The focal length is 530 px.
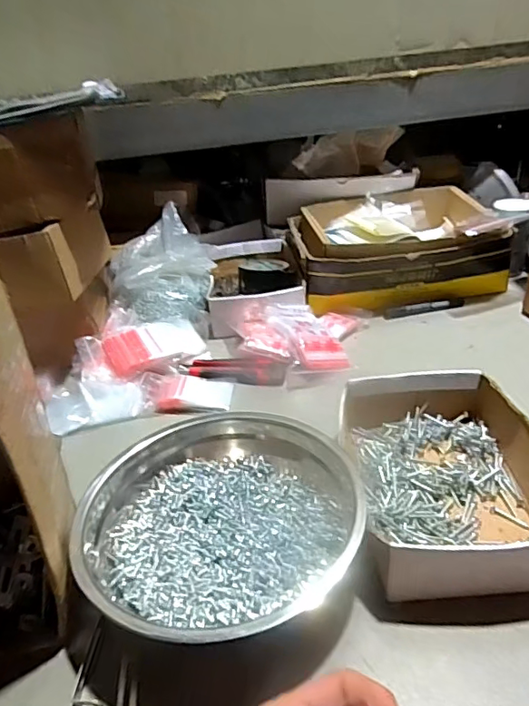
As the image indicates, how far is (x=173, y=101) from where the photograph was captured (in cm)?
85.2

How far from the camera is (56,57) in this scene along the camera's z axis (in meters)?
0.809

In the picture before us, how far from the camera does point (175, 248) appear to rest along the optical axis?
0.892m

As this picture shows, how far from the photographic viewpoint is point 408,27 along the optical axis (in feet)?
2.753

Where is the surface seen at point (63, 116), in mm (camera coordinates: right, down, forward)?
(-240, -282, 647)

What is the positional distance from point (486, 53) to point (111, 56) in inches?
23.68

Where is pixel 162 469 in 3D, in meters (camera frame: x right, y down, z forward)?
(-0.106, 0.122, 0.554)

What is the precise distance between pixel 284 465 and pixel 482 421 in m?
0.229

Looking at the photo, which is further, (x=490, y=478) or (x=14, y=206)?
(x=14, y=206)

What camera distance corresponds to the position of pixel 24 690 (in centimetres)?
40.1

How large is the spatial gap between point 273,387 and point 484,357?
0.969 feet

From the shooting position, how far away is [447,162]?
1.146m

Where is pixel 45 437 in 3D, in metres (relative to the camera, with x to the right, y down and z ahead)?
(-0.182, 0.071, 0.444)

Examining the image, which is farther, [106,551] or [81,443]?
[81,443]

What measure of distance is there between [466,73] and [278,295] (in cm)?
49.7

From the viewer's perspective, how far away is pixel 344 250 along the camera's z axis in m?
0.820

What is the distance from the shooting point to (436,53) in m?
0.868

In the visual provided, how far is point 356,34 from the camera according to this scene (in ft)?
2.734

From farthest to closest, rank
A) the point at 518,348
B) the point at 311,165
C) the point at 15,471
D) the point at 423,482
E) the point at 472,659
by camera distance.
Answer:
the point at 311,165
the point at 518,348
the point at 423,482
the point at 472,659
the point at 15,471

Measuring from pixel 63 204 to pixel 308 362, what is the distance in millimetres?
380

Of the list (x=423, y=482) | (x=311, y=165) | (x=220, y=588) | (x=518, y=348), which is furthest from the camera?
(x=311, y=165)

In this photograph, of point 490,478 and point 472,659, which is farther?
point 490,478

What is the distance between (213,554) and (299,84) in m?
0.730
